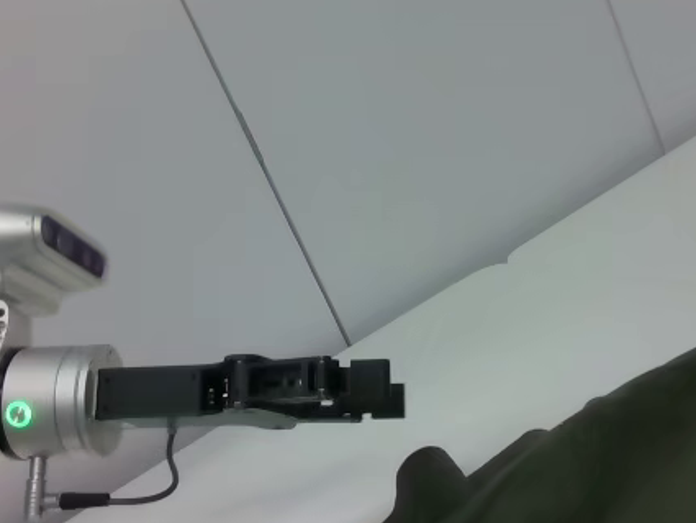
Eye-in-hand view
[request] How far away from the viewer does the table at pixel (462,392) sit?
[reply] 68.8 centimeters
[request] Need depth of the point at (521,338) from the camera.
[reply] 72.5 centimeters
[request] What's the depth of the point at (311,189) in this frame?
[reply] 87.0 centimeters
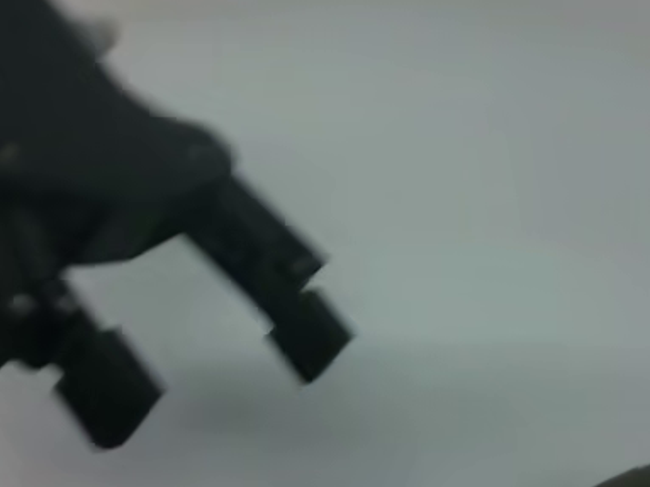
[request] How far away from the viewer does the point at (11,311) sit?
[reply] 27.5 centimeters
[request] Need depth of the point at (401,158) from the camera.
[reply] 50.5 centimeters
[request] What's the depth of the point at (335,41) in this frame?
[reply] 58.5 centimeters
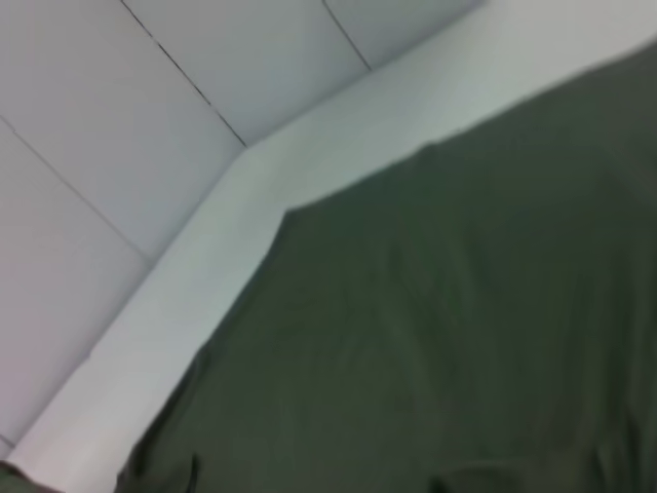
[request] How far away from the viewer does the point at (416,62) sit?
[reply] 100.8 centimeters
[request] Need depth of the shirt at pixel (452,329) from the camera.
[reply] 43.5 centimeters
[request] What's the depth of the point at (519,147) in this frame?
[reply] 56.9 centimeters
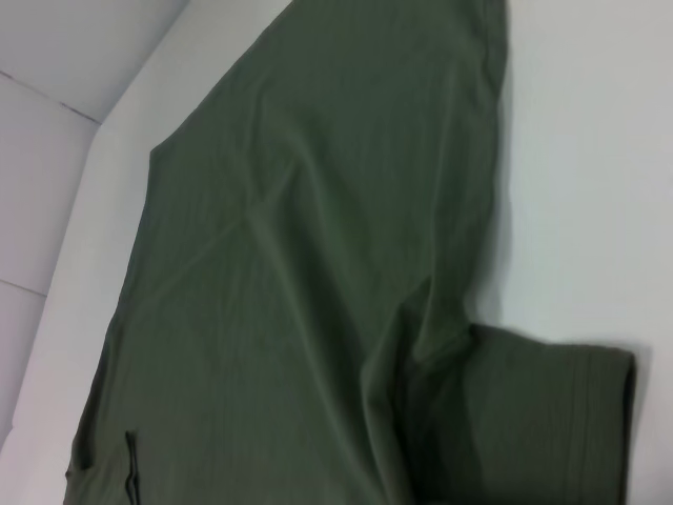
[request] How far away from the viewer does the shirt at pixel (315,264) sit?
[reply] 39.8 centimeters
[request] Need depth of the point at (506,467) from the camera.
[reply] 23.9 centimeters
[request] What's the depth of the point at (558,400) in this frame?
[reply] 23.3 centimeters
